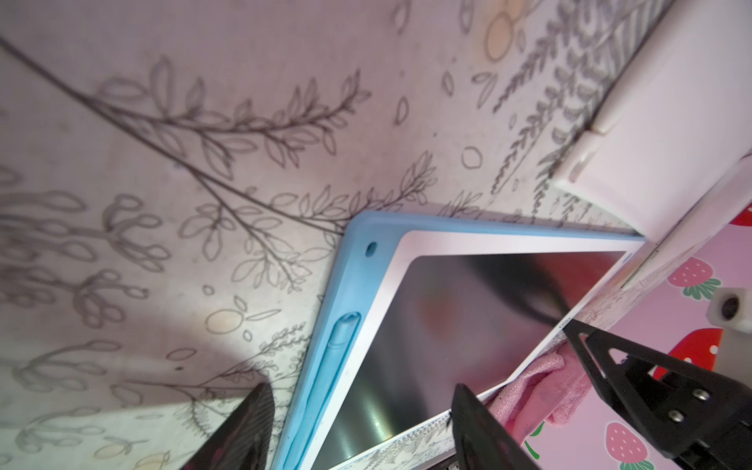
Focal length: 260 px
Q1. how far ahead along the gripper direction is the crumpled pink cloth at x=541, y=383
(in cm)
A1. 16.9

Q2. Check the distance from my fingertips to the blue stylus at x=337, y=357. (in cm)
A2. 1.6

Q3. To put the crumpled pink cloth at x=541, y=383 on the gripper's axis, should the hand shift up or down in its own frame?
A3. down

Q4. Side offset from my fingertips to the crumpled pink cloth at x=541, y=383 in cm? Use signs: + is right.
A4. 23.1

